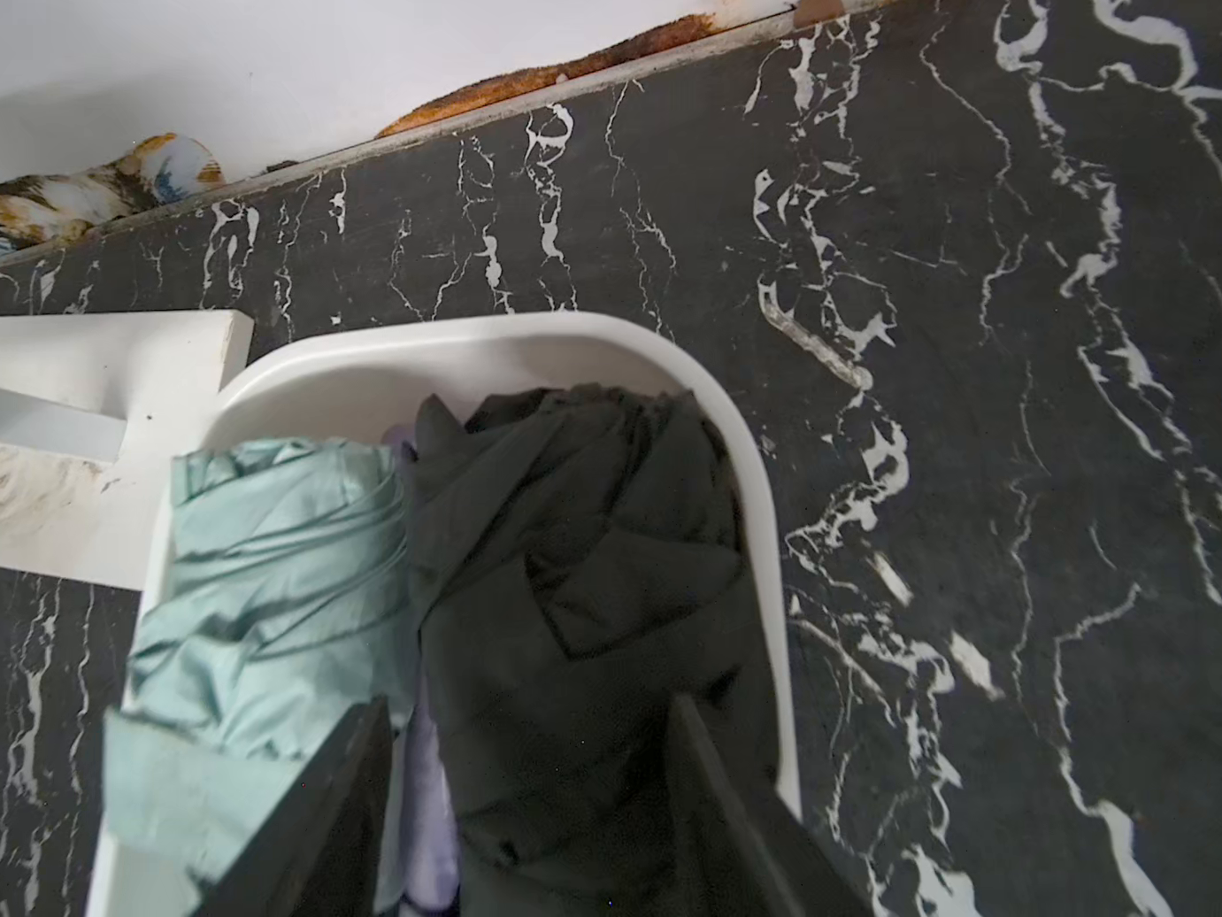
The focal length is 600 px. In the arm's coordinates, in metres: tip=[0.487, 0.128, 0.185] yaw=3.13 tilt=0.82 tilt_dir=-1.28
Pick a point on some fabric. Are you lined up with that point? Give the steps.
Fabric: pixel (275, 638)
Where the gripper would land if lowered straight down: (655, 651)
Error right in the picture: about -0.066 m
Error up in the picture: about 0.011 m
Picture right, in the arm's axes = (cos(yaw), sin(yaw)) = (cos(3.13), sin(3.13)) = (-1.000, 0.012)
Picture up, in the arm's axes = (-sin(yaw), cos(yaw)) = (-0.012, -1.000)
Move = error right * picture right + error up * picture up = -0.066 * (-1.000, 0.012) + 0.011 * (-0.012, -1.000) = (0.066, -0.012) m
Goal = tip + move = (0.487, 0.128) + (0.066, -0.012) = (0.553, 0.116) m
Length of the move = sqrt(0.066^2 + (-0.012)^2) = 0.067 m
Lined up (within 0.02 m)? 0.067 >= 0.02, so no
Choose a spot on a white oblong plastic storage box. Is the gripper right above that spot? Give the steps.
White oblong plastic storage box: pixel (346, 383)
Where the gripper would land if lowered straight down: (655, 651)
Error right in the picture: about -0.074 m
Error up in the picture: about 0.076 m
Picture right, in the arm's axes = (cos(yaw), sin(yaw)) = (cos(3.13), sin(3.13)) = (-1.000, 0.012)
Picture up, in the arm's axes = (-sin(yaw), cos(yaw)) = (-0.012, -1.000)
Move = error right * picture right + error up * picture up = -0.074 * (-1.000, 0.012) + 0.076 * (-0.012, -1.000) = (0.073, -0.077) m
Goal = tip + move = (0.487, 0.128) + (0.073, -0.077) = (0.560, 0.051) m
Length of the move = sqrt(0.073^2 + (-0.077)^2) = 0.106 m
Lined up (within 0.02 m)? 0.106 >= 0.02, so no
